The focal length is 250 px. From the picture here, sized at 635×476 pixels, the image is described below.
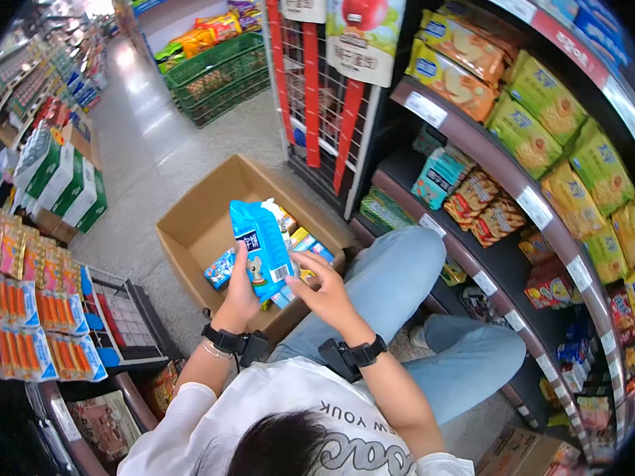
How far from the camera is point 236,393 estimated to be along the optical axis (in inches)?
11.08

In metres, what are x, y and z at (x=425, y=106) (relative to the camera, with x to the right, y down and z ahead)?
(0.203, -0.246, 0.380)

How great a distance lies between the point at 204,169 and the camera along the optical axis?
1.210 metres

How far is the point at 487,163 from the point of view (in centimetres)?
34.0

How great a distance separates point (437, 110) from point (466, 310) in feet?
2.358

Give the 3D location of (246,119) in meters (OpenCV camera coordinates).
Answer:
(-0.421, -0.702, 1.291)

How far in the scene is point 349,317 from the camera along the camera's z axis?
337 millimetres

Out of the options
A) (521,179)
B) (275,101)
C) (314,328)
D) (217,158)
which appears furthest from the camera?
(217,158)

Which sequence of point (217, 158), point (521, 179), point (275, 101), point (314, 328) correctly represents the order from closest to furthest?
point (521, 179) < point (314, 328) < point (275, 101) < point (217, 158)

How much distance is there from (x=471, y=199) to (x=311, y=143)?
50.7cm

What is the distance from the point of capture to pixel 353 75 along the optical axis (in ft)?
1.209

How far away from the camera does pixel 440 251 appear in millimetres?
497

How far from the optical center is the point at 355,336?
0.330 metres

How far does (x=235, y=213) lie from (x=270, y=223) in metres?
0.056

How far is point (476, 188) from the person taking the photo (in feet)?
1.682

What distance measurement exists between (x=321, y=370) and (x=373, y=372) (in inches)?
3.16

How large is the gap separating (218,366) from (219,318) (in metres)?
0.080

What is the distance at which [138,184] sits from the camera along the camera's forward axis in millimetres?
1200

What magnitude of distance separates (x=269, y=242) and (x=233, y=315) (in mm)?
130

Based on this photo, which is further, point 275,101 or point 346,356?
point 275,101

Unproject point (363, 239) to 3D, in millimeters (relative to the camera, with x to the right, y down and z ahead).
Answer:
(186, 5, 980)

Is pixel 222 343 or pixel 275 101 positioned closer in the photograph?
pixel 222 343
